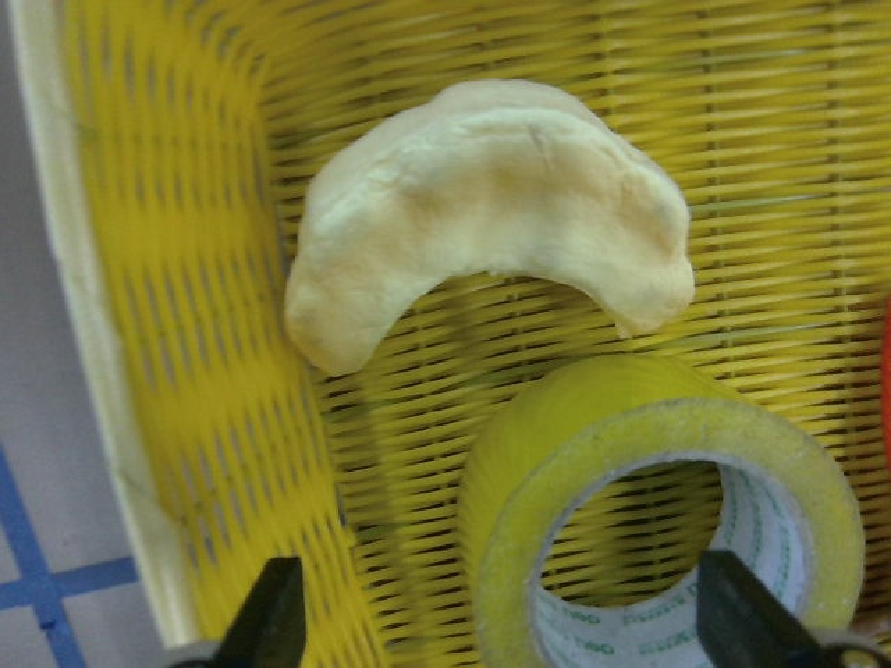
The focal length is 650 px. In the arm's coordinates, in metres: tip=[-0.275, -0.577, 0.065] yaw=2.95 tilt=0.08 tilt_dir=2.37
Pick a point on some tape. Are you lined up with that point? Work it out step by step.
Tape: at (604, 418)
Where the gripper would land: (490, 544)
Error right in the image ≈ 0.031 m
Error up in the image ≈ 0.034 m
Image right, in the arm's axes = (cos(yaw), sin(yaw)) = (cos(2.95), sin(2.95)) = (-0.982, 0.190)
Image up, in the arm's axes = (-sin(yaw), cos(yaw)) = (-0.190, -0.982)
Move = error right * image right + error up * image up = 0.031 * (-0.982, 0.190) + 0.034 * (-0.190, -0.982) = (-0.037, -0.027) m
Target = tip + move = (-0.275, -0.577) + (-0.037, -0.027) = (-0.312, -0.604) m
Length of the move = sqrt((-0.037)^2 + (-0.027)^2) = 0.046 m
Lined up (within 0.02 m)? 0.046 >= 0.02, so no
